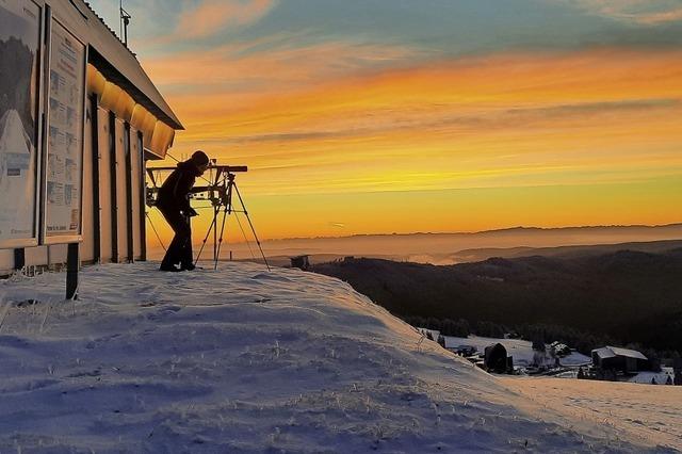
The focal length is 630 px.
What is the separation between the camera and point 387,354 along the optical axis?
5234 millimetres

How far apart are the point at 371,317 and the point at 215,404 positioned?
9.74 feet

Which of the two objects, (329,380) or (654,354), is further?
(654,354)

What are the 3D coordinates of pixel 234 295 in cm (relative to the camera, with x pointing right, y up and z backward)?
(-135, -87, -805)

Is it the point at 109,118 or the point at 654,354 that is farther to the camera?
the point at 654,354

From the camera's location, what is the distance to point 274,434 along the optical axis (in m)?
3.65

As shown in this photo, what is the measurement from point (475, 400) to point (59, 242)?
530 cm

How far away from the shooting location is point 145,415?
154 inches

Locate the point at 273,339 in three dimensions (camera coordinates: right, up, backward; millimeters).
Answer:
(-589, -979, -5508)

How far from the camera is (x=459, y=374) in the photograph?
17.6 ft

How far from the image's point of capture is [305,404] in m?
4.09

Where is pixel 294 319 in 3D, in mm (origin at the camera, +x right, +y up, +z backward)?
(-462, -918, -6301)

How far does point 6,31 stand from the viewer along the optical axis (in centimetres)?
618

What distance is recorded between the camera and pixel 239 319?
6.28 m

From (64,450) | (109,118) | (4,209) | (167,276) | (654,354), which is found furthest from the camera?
(654,354)

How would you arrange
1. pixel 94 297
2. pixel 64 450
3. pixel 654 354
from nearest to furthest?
pixel 64 450
pixel 94 297
pixel 654 354

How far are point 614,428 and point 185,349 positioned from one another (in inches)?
134

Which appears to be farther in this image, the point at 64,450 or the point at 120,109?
the point at 120,109

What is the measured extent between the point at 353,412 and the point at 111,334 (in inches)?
110

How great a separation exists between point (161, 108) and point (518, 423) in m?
17.4

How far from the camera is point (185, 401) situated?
13.7ft

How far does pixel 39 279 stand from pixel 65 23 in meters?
3.85

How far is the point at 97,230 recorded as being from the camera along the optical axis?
14695 mm
